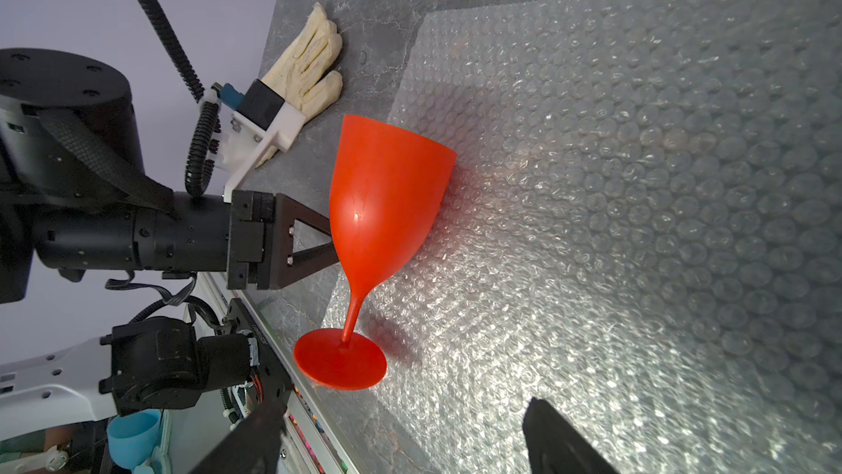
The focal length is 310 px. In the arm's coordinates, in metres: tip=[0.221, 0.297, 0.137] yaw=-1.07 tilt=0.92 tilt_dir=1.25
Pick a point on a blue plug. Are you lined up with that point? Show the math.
Blue plug: pixel (230, 93)
Where the gripper would land if lowered vertically: (539, 361)
Error right in the image ≈ -0.173 m
Error up in the image ≈ 0.175 m
Image right, in the arm's axes = (cos(yaw), sin(yaw)) = (cos(-1.07), sin(-1.07)) = (0.480, -0.877)
Image up, in the arm's axes = (-sin(yaw), cos(yaw)) = (0.877, 0.480)
Move = error right × image right + error up × image up = -0.173 × (0.480, -0.877) + 0.175 × (0.877, 0.480) = (0.070, 0.236) m
New position = tip + move = (0.221, 0.297) + (0.070, 0.236) = (0.291, 0.533) m
Length of the move = √(0.070² + 0.236²) = 0.246 m
Lined up (within 0.02 m)? 0.246 ≥ 0.02, so no
